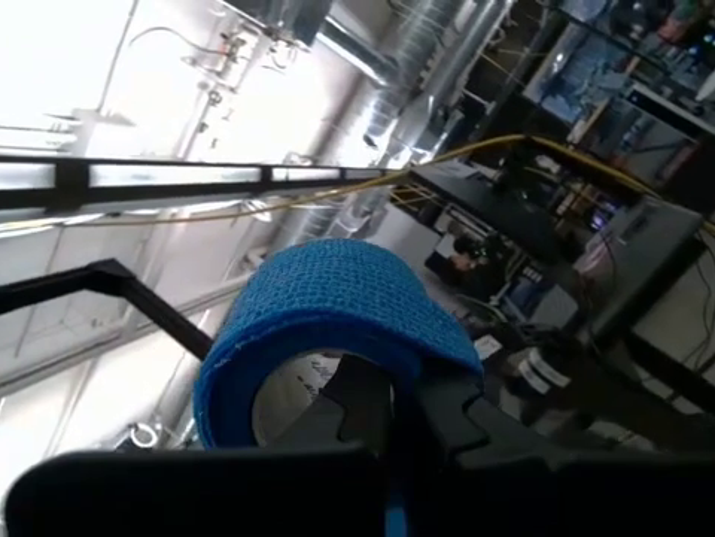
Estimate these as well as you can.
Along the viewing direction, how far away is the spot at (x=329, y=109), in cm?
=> approx. 430.4 centimeters
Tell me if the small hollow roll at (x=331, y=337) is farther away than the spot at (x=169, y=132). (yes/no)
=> no
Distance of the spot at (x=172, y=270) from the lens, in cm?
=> approx. 368.0 centimeters
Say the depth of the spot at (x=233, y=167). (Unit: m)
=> approx. 2.213 meters
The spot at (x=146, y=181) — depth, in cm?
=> approx. 168.8 centimeters
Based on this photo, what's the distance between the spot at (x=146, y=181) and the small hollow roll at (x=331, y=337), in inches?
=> approx. 70.6 inches
